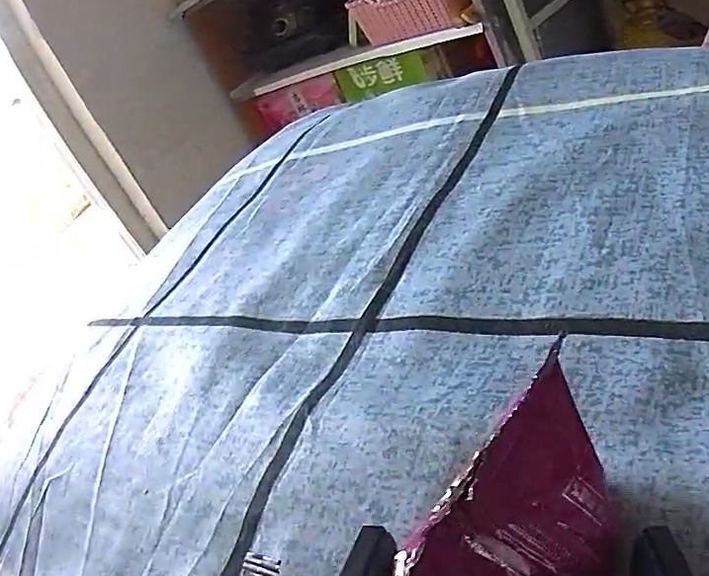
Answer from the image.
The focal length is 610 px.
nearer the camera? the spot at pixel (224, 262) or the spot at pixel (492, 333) the spot at pixel (492, 333)
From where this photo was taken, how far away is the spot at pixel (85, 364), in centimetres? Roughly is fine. 33 cm
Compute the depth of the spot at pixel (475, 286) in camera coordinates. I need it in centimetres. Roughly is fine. 21 cm
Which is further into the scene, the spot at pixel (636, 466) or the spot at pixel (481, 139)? the spot at pixel (481, 139)
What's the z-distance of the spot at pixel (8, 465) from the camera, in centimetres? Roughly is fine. 30 cm
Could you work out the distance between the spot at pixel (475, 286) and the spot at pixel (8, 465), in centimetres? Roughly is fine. 28 cm
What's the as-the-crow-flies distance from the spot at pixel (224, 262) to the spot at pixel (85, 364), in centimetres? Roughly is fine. 10 cm
